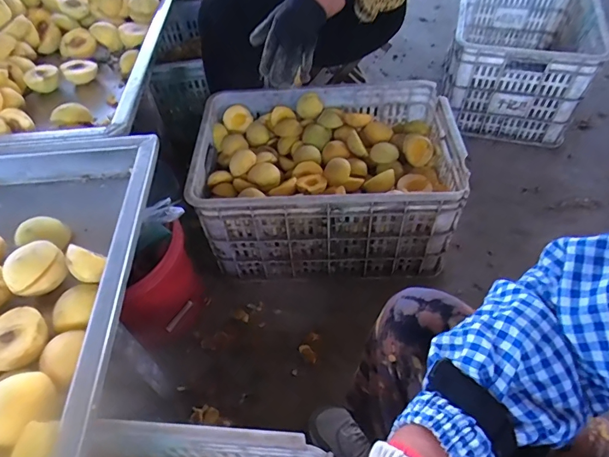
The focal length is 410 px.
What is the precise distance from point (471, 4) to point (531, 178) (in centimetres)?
74.0

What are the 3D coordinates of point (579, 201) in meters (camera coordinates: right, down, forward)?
(0.738, -0.072, 1.110)

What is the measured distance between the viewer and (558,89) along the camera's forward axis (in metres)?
1.202

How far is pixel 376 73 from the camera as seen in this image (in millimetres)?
1575

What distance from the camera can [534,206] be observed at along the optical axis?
115.4 cm

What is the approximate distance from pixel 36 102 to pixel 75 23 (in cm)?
19.1

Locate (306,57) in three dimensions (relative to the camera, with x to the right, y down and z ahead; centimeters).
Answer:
(0.4, -32.0, 77.7)

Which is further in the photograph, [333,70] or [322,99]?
[333,70]

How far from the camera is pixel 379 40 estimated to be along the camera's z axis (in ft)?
3.686

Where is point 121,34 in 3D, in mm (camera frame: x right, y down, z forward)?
(-350, -370, 791)

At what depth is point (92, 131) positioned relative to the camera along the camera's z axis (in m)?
0.597

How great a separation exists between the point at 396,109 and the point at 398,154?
18.1cm

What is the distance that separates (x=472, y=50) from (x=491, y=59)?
0.241 ft

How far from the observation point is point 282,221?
2.625ft

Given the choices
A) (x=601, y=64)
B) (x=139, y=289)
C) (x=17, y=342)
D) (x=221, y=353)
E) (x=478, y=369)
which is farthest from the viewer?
(x=601, y=64)

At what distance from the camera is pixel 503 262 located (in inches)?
38.16

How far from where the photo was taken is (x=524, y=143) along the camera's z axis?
131.2 centimetres

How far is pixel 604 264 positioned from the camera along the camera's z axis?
273mm

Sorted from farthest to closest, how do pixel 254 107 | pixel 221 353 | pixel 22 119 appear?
pixel 254 107 > pixel 221 353 > pixel 22 119

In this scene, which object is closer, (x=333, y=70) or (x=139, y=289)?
(x=139, y=289)

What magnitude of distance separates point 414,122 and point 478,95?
318 mm

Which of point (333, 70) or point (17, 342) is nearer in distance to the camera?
point (17, 342)

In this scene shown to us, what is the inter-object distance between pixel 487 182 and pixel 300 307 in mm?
649
